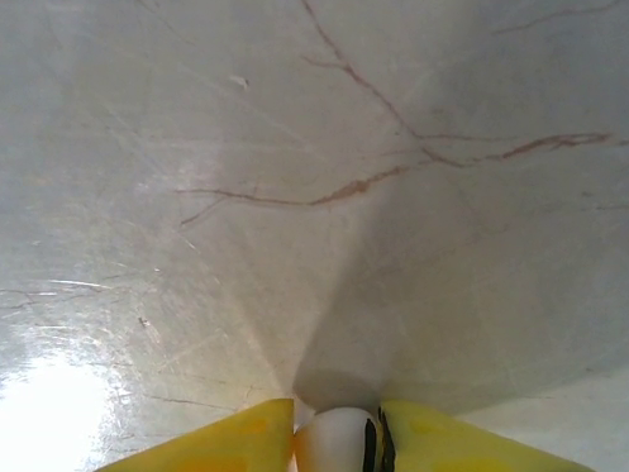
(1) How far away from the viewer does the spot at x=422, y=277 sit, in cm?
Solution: About 7.0 centimeters.
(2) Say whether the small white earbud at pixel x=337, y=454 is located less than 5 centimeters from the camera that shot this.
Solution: No
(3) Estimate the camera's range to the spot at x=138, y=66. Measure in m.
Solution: Its depth is about 0.057 meters.
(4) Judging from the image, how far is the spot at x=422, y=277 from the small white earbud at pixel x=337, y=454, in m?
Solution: Roughly 0.034 meters in a straight line.
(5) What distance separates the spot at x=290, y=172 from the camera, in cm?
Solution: Close to 6.2 centimeters.
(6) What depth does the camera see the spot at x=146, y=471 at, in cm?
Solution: The depth is 6.6 centimeters.
